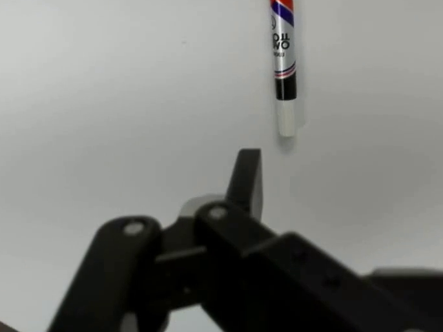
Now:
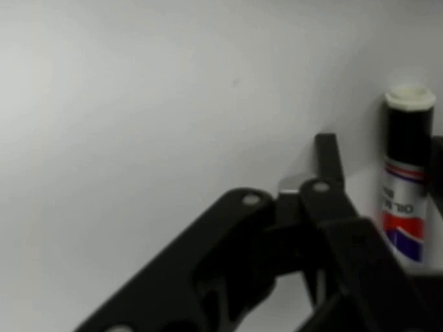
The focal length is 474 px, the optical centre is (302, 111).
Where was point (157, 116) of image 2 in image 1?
out of view
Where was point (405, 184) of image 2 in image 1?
out of view
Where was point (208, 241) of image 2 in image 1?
on the gripper
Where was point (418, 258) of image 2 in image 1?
[290, 21]
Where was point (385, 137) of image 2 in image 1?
out of view
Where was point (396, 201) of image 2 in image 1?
out of view
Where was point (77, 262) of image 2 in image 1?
[98, 33]
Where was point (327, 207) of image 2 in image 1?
on the gripper
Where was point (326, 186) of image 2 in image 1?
on the gripper
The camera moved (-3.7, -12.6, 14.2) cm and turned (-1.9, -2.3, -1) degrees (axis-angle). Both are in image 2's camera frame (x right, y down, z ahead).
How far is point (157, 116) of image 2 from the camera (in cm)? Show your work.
In image 1: out of view, so can't triangulate
Depth by eye ~ 16.5 cm
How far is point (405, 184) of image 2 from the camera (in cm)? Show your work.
In image 1: out of view, so can't triangulate
Depth by eye ~ 16.4 cm
